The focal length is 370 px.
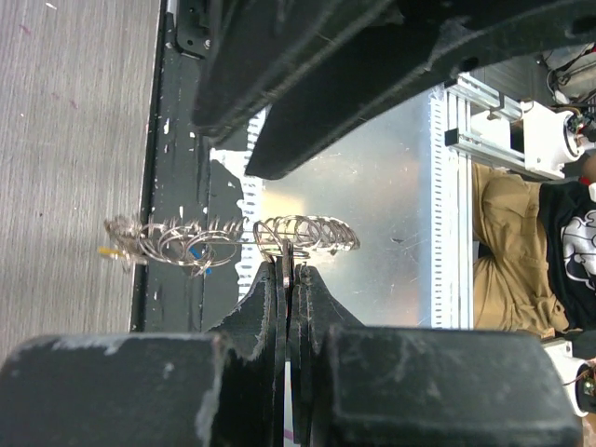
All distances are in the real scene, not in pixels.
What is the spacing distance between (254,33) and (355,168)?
17.86 inches

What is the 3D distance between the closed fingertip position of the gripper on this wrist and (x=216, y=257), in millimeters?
280

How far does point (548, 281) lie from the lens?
878 millimetres

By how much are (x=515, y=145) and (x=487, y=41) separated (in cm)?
84.8

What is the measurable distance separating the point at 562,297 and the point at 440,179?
506 millimetres

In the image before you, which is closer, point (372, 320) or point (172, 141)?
point (172, 141)

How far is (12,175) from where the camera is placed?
1.043 ft

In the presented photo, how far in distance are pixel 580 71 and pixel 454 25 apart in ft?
11.964

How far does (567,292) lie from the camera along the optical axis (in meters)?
0.866

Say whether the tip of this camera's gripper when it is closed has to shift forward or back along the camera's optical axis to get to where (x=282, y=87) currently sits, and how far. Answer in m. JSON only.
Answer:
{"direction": "back", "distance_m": 0.047}

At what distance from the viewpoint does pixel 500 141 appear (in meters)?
0.791

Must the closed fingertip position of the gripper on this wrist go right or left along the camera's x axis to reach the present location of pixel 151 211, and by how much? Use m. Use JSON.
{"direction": "left", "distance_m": 0.151}

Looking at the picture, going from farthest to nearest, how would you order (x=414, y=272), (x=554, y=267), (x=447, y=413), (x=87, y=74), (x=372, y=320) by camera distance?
(x=554, y=267), (x=414, y=272), (x=372, y=320), (x=87, y=74), (x=447, y=413)

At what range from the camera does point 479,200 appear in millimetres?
950

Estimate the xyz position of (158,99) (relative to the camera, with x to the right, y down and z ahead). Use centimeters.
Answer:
(-15.2, -13.7, 39.3)

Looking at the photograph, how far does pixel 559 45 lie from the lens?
116mm

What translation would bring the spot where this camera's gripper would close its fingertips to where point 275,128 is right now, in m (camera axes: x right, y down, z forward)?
(-0.005, -0.053, -0.018)

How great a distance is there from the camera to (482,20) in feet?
0.352

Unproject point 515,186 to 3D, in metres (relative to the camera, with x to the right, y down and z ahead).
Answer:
(0.562, -0.101, 0.941)

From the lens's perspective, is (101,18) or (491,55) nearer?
(491,55)

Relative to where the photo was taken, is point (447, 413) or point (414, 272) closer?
point (447, 413)

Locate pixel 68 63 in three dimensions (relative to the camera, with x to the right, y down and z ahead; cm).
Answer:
(-22.1, -15.5, 34.7)

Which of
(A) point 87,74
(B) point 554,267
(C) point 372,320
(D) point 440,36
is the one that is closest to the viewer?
(D) point 440,36

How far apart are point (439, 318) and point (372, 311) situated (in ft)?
0.531

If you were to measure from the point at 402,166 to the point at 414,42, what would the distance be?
0.513 meters

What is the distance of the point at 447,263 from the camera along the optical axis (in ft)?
2.155

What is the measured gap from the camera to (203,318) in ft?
1.317
